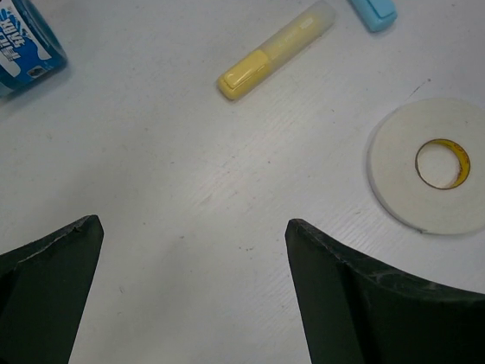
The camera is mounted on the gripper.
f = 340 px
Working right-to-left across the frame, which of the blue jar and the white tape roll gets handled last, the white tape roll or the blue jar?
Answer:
The blue jar.
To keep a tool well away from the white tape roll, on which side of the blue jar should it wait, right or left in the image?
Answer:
Left.
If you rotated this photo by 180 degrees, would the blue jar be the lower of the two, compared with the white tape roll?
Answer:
Yes.
